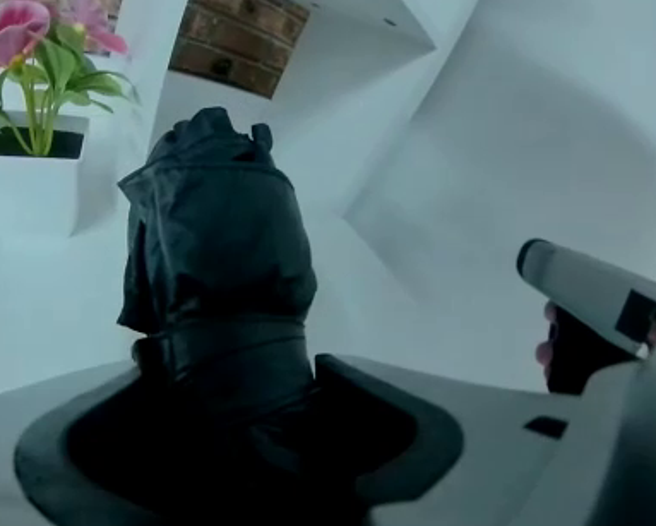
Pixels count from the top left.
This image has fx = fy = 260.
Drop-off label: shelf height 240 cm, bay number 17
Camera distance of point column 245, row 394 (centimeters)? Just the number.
8.0
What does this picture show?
It shows a dark folded fabric object close to the camera in a pale room, with a potted pink flower on the left and a hand on a grey and black handle on the right.
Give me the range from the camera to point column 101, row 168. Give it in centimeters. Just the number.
11.5
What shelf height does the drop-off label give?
The label gives a shelf height of 240 cm.
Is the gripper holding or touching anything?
It appears to be holding a dark, folded fabric item with a band around it, possibly a folded umbrella.
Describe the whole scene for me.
A dark, bundled fabric object with a band around it stands between the dark jaws at the bottom of the view, against pale walls. A pink-flowered plant in a white pot is at the upper left, and a patch of brick shows near the top. On the right, fingers are wrapped around a grey and black handle.
